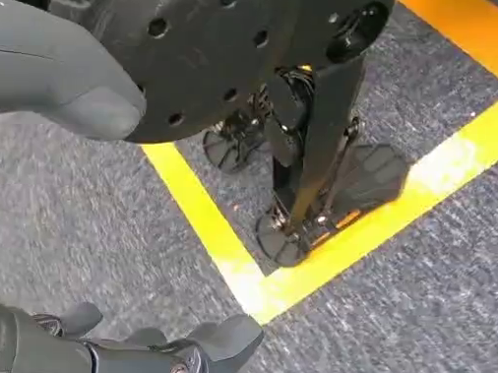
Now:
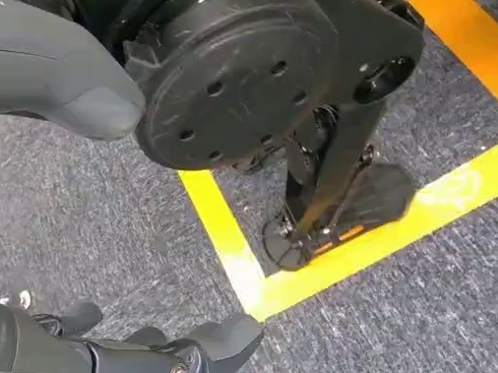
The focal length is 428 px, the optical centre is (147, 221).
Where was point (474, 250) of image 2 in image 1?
[480, 221]
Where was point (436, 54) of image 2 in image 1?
[411, 27]
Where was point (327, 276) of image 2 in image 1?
[329, 267]
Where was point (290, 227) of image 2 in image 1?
[283, 219]
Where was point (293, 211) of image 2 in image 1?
[284, 201]
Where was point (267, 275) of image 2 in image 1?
[266, 274]
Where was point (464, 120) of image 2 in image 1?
[449, 89]
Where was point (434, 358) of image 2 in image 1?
[454, 342]
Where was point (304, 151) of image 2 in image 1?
[285, 129]
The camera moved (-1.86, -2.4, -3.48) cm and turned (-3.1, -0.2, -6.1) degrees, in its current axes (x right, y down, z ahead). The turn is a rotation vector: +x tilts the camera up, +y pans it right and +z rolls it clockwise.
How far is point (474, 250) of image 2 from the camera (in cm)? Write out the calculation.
Same point in image 1: (480, 221)
Lens distortion: small
Corrected for the turn = (480, 221) rotated by (3.1, 0.2, 6.1) degrees = (481, 233)
Parallax in y = 233 - 250 = -17 px
Pixels from centre = 233 - 221 = 12 px
Depth = (focal length * move down - pixels from centre * move ahead) / parallax = (428 * (-2.4) - 12 * (-3.48)) / (-17) = (-1027.2 - (-41.76)) / (-17) = -985.44 / (-17) = 58.0 cm
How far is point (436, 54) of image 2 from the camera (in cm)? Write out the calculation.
Same point in image 1: (411, 27)
Lens distortion: small
Corrected for the turn = (411, 27) rotated by (3.1, 0.2, 6.1) degrees = (441, 28)
Parallax in y = 28 - 54 = -26 px
Pixels from centre = 28 - 221 = -193 px
Depth = (focal length * move down - pixels from centre * move ahead) / parallax = (428 * (-2.4) - (-193) * (-3.48)) / (-26) = (-1027.2 - 671.64) / (-26) = -1698.84 / (-26) = 65.3 cm
